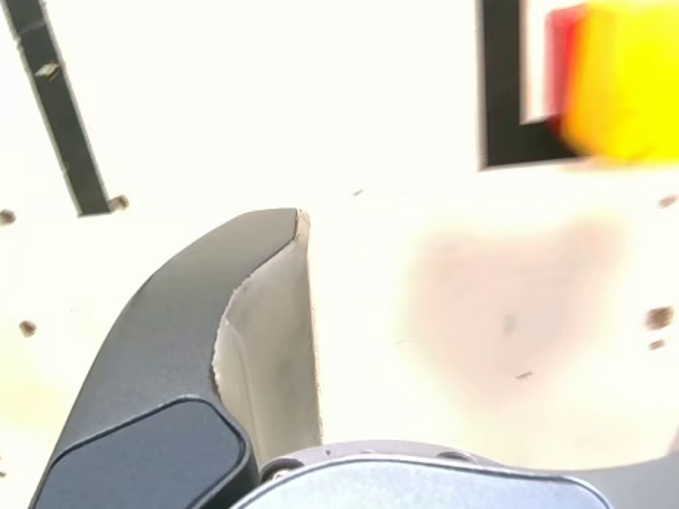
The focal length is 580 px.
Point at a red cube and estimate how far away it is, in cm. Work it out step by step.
Position in the image: (564, 59)
Edge pixels: (547, 111), (566, 7)
Size in the image = sqrt((566 - 547)**2 + (111 - 7)**2) = 106 px
Real size ~ 3.7 cm
Depth = focal length * real size / size in the image = 580 * 3.7 / 106 = 20.2 cm
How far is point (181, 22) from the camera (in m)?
0.231
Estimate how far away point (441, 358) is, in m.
0.283
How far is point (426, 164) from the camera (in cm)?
24.1
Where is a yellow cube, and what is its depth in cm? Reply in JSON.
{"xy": [676, 74], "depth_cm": 14.0}
